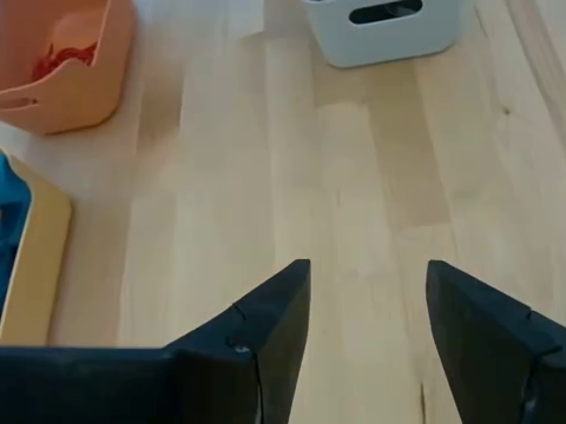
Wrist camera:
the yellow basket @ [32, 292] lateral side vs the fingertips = left
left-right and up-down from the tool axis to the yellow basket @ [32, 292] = left: 25 cm and down: 11 cm
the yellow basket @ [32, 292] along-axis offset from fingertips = 17 cm
